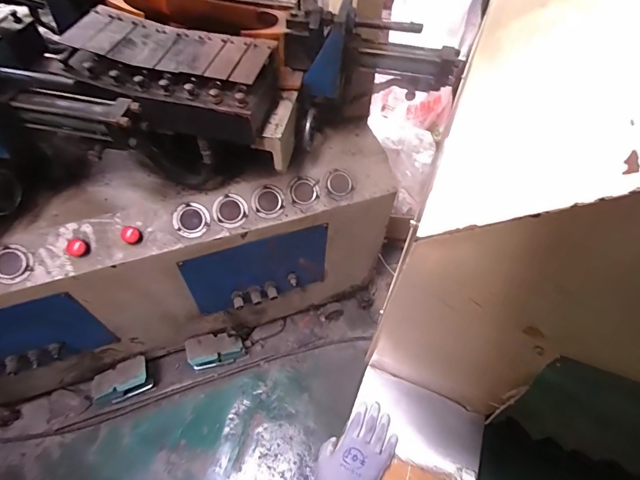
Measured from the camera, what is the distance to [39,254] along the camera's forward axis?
0.889 m

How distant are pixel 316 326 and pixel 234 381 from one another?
1.263ft

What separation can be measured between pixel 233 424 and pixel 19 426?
76.2 centimetres

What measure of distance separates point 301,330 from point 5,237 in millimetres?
1015

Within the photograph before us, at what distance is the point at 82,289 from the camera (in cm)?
95.3

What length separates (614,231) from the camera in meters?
0.789

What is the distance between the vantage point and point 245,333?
60.25 inches

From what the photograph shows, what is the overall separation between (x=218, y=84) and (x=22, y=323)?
3.156ft

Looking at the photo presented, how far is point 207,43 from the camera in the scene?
0.785m

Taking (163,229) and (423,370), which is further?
(163,229)

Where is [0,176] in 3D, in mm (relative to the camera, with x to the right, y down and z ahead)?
(-682, -135, 805)

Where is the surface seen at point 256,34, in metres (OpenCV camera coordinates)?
(-0.142, -0.461, 0.839)

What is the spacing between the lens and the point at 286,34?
0.849 meters

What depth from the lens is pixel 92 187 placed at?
38.50 inches

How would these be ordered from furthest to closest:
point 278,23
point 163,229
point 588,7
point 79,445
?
point 79,445, point 163,229, point 278,23, point 588,7

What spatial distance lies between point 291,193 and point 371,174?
24.0 centimetres

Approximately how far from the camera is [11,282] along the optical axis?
2.861 feet

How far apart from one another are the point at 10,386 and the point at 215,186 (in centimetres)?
109.3

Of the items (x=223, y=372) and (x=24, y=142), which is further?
(x=223, y=372)

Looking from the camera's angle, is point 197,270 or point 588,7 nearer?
point 588,7

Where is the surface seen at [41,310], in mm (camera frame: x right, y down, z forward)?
(-829, 210, 1120)

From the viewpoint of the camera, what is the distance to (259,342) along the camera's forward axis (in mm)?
1489

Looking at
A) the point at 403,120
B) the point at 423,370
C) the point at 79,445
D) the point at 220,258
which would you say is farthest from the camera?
the point at 403,120
